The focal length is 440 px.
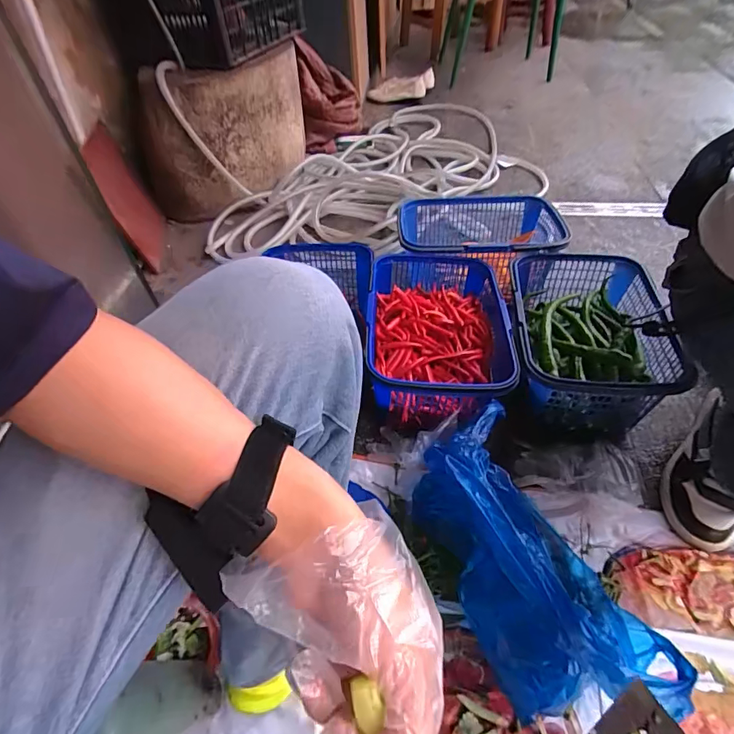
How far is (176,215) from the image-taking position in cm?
125.6

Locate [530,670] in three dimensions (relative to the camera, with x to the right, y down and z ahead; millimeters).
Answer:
(164, 306, 447)

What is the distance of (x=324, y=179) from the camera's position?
1282mm

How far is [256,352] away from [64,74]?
120.1cm

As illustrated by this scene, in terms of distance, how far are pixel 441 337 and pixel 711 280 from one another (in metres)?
0.369

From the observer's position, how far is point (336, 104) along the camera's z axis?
132.9cm

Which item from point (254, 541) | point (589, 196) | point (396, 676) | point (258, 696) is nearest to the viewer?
point (396, 676)

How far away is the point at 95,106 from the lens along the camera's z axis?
1091 millimetres

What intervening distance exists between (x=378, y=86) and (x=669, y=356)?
1.622 m

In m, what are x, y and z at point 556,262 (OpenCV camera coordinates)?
(0.357, -0.197, 0.836)

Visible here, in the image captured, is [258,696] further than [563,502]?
No

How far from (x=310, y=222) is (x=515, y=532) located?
36.99 inches

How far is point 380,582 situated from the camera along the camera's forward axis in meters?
0.207

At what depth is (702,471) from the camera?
2.087 feet

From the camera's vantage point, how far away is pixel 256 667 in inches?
18.48

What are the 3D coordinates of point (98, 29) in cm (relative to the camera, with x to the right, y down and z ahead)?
(-61.7, -77.5, 102.0)

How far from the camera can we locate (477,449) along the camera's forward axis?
56.6cm

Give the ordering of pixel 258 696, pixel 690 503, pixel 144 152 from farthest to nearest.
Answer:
1. pixel 144 152
2. pixel 690 503
3. pixel 258 696

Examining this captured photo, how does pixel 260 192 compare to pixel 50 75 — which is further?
pixel 260 192

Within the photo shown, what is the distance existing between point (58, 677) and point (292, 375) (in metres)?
0.211

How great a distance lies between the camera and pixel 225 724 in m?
0.521

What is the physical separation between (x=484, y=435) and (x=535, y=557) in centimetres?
16.7
